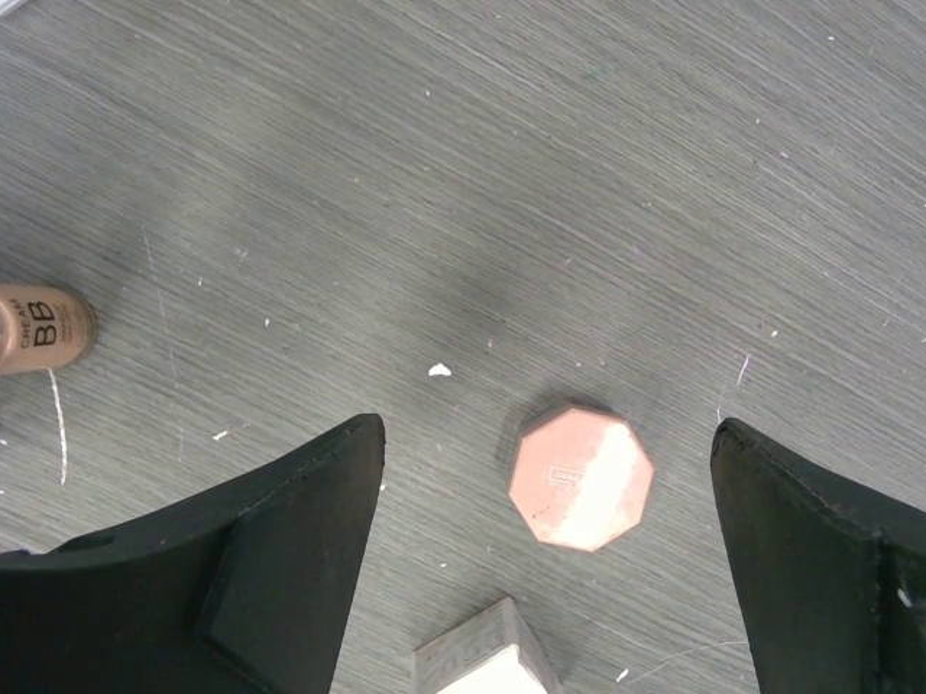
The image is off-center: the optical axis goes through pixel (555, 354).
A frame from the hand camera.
**Question:** What is the camera-relative position of the tan bottle, in centimetres, with the axes x right, y down, z forward?
**Answer:** [-20.7, -1.1, 23.8]

